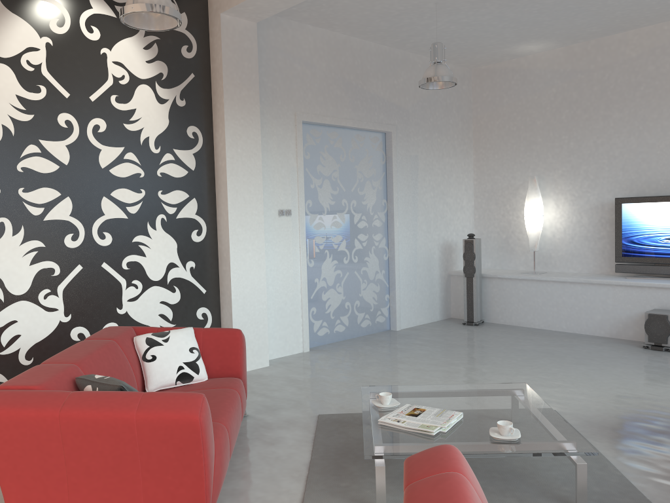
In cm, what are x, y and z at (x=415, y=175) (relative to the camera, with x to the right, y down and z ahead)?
(104, -98, 749)

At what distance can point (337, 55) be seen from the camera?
650cm

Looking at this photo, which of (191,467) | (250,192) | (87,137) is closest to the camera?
(191,467)

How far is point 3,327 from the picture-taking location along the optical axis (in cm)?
427

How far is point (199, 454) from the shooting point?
2.43m

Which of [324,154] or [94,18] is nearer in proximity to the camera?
[94,18]

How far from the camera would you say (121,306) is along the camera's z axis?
4874 mm

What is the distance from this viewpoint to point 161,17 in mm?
3834

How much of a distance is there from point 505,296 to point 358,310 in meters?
1.97

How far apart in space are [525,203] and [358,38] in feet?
9.72

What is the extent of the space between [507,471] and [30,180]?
387 centimetres

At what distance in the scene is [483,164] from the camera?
8.25 metres

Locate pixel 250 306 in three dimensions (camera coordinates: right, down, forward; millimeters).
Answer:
(-801, 527, 5530)

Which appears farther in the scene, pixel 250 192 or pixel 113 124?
pixel 250 192

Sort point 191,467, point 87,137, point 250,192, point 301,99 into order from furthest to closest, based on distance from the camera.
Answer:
point 301,99 > point 250,192 > point 87,137 > point 191,467

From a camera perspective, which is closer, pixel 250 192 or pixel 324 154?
pixel 250 192

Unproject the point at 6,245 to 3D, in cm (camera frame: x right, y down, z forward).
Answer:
(-242, -4, 427)

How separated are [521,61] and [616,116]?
1.53 metres

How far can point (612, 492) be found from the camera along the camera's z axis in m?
2.92

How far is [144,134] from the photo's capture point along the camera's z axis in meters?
4.98

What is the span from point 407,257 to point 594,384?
3085mm

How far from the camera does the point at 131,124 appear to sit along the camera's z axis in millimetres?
4901

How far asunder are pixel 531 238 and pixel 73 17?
5.63 meters
